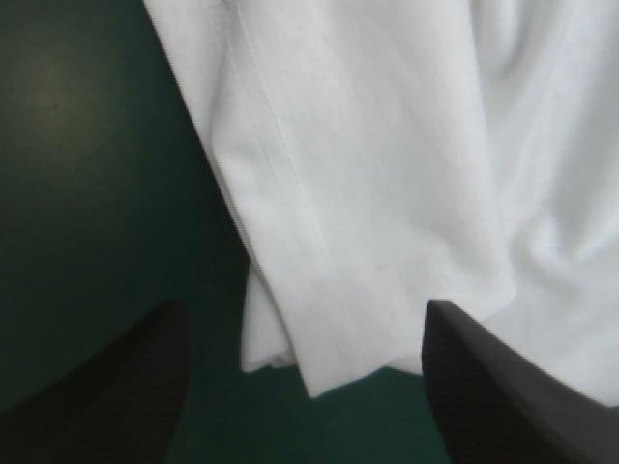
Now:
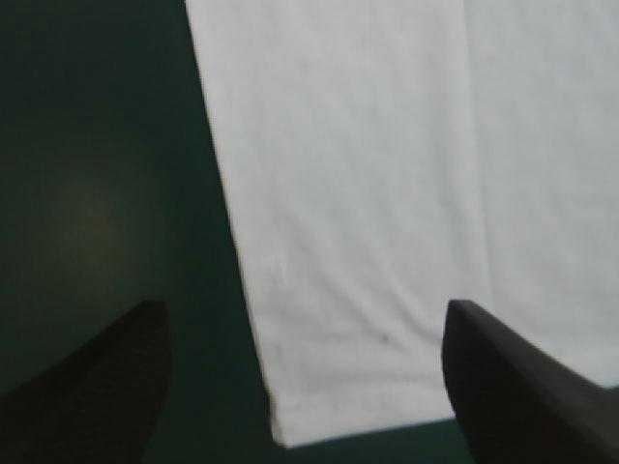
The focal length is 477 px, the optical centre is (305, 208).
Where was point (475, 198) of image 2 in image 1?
out of view
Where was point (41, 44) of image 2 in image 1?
out of view
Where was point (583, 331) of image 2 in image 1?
out of view
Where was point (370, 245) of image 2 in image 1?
out of view
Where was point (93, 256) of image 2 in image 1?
out of view
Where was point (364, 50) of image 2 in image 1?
out of view
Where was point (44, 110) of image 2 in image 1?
out of view
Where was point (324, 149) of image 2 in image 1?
out of view
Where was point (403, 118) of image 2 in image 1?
out of view
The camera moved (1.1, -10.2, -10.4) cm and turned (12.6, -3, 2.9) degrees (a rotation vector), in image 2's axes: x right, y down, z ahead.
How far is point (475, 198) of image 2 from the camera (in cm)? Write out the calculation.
In image 1: out of view, so can't triangulate
Estimated depth ≈ 25.0 cm
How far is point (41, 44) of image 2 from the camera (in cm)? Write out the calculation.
In image 1: out of view, so can't triangulate
Estimated depth ≈ 23.5 cm
